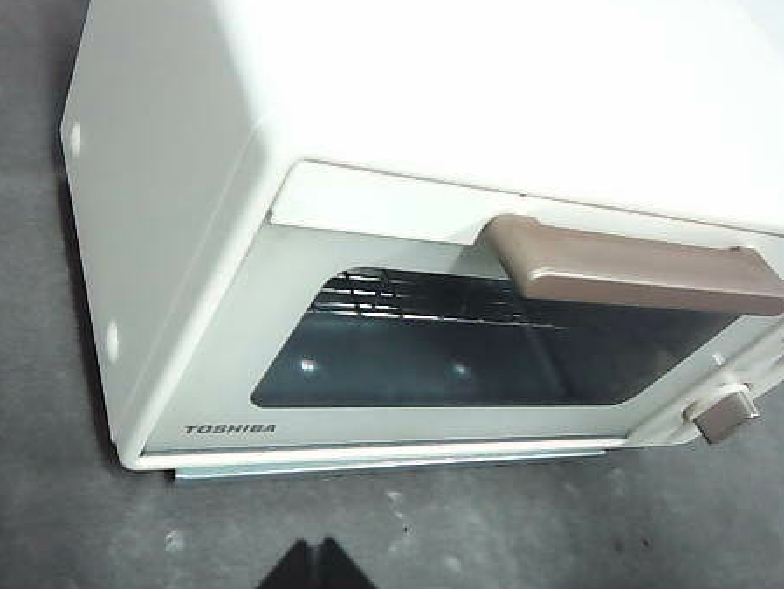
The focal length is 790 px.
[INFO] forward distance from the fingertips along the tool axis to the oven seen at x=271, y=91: 11.6 cm.
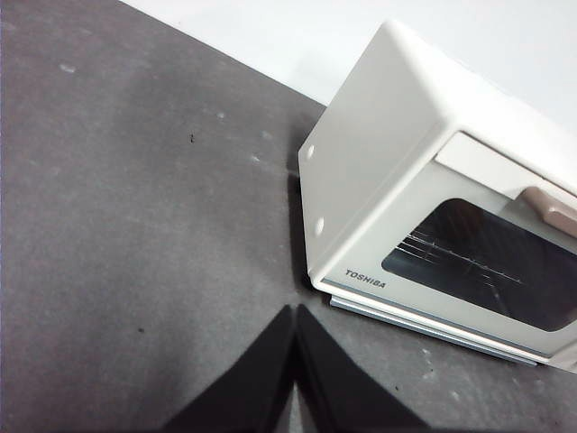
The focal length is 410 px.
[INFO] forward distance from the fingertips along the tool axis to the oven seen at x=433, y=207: 17.4 cm.
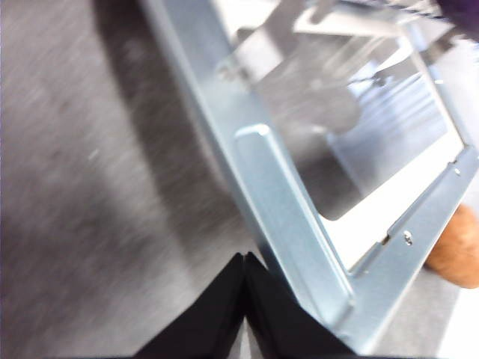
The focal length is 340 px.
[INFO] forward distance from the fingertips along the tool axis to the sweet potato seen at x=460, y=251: 14.0 cm.
